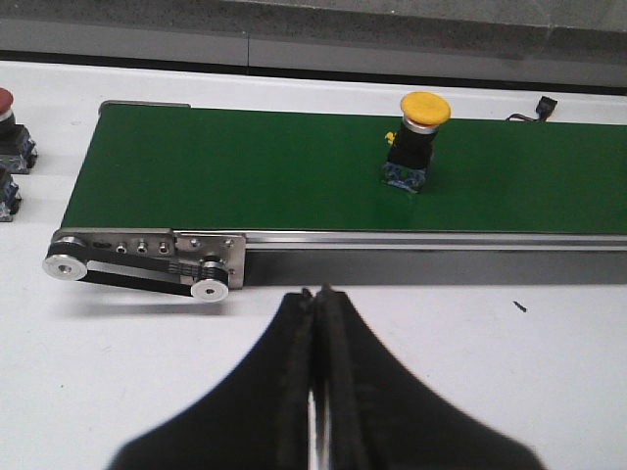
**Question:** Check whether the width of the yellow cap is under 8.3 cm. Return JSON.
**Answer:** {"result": true}

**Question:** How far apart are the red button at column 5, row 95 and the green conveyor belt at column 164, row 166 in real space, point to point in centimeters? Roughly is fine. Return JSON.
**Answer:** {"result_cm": 16}

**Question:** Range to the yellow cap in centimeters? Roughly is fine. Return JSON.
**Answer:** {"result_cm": 36}

